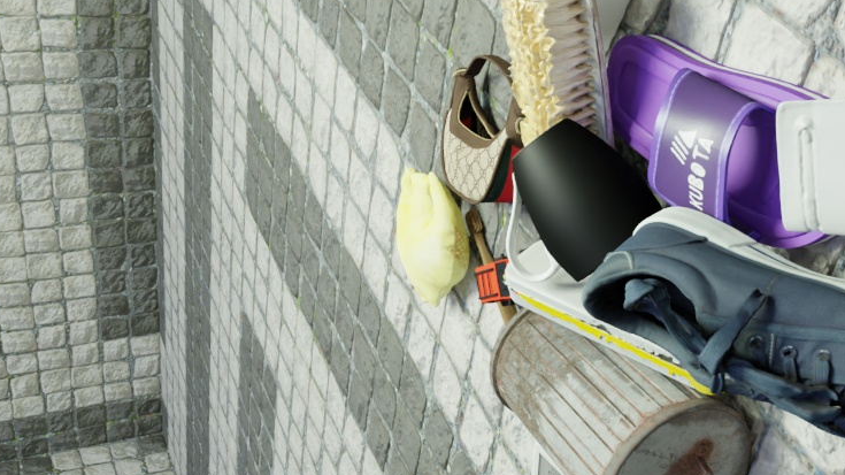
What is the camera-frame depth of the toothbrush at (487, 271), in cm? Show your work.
Edges: (474, 207), (508, 321)
Actual span parallel to the image plane ≈ 12.5 cm
Span in pixels = sqrt((508 - 474)^2 + (321 - 207)^2) = 119 px
Focal length ≈ 1050 px
Distance from the camera = focal length * actual span / span in pixels = 1050 * 12.5 / 119 = 110.3 cm
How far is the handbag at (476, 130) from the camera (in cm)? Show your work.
Edges: (482, 54), (481, 203)
Actual span parallel to the image plane ≈ 14.5 cm
Span in pixels = sqrt((482 - 481)^2 + (203 - 54)^2) = 149 px
Distance from the camera = focal length * actual span / span in pixels = 1050 * 14.5 / 149 = 102.2 cm
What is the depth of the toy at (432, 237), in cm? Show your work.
Edges: (421, 171), (433, 306)
Actual span parallel to the image plane ≈ 15.2 cm
Span in pixels = sqrt((433 - 421)^2 + (306 - 171)^2) = 136 px
Distance from the camera = focal length * actual span / span in pixels = 1050 * 15.2 / 136 = 117.4 cm
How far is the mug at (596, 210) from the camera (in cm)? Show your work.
Edges: (528, 143), (621, 244)
Actual span parallel to the image plane ≈ 10.1 cm
Span in pixels = sqrt((621 - 528)^2 + (244 - 143)^2) = 137 px
Distance from the camera = focal length * actual span / span in pixels = 1050 * 10.1 / 137 = 77.4 cm
